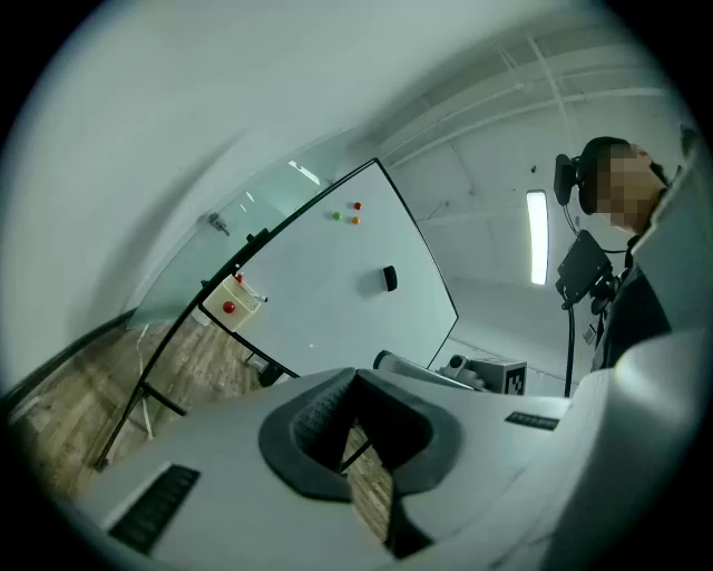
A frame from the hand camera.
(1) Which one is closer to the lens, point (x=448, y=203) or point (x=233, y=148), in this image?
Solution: Point (x=233, y=148)
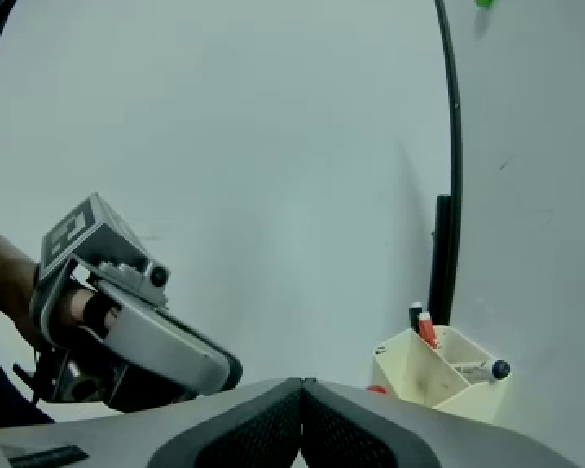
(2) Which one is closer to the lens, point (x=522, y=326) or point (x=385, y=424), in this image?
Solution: Point (x=385, y=424)
